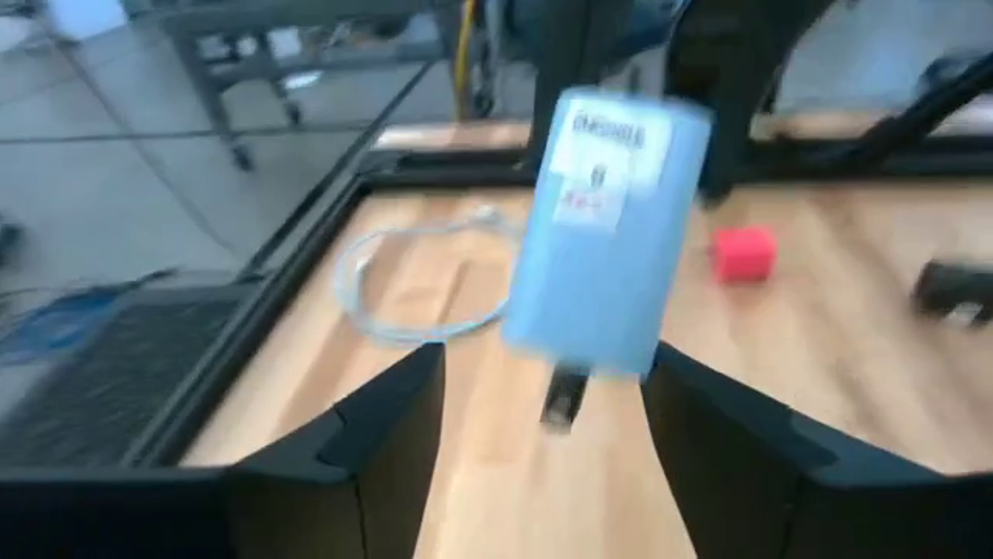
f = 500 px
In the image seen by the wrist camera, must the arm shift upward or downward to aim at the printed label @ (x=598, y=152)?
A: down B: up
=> B
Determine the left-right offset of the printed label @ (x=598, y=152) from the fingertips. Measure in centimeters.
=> Right 0.9 centimeters
